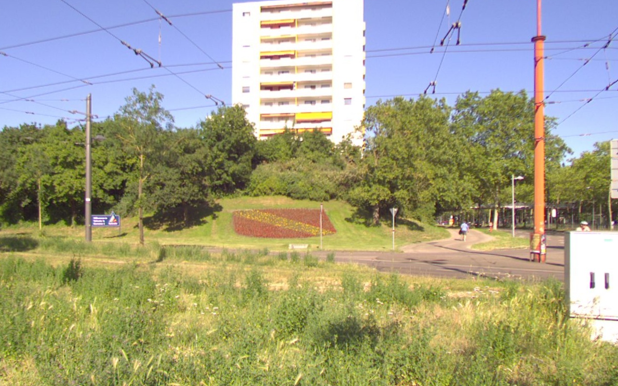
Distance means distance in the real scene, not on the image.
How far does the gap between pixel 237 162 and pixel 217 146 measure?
285cm

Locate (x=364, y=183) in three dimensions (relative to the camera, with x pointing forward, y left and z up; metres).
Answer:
(46.86, -4.84, 0.81)

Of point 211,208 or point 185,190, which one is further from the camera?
point 211,208

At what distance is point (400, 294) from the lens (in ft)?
30.3

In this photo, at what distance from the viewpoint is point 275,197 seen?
178ft

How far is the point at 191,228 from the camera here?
46.5m

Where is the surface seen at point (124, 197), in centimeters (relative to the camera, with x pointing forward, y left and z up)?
(5346, 1960, -47)

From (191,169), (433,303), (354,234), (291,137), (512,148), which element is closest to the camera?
(433,303)

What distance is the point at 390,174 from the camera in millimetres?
45143

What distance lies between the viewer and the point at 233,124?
52291 mm

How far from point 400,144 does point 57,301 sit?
4349 cm

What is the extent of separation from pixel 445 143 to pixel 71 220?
163ft

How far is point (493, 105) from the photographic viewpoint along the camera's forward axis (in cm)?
7493

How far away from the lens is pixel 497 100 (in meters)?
73.2

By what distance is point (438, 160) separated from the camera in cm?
7267

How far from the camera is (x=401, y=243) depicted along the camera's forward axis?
4415cm

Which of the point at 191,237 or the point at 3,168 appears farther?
the point at 191,237

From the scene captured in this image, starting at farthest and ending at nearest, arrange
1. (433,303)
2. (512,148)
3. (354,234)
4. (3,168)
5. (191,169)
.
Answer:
(512,148) → (354,234) → (191,169) → (3,168) → (433,303)

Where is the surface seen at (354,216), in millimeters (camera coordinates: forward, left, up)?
(50484, -4366, -2237)

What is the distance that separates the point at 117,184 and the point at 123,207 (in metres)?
2.58

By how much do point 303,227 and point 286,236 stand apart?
3383mm

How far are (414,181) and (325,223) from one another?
28.6 ft

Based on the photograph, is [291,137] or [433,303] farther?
[291,137]
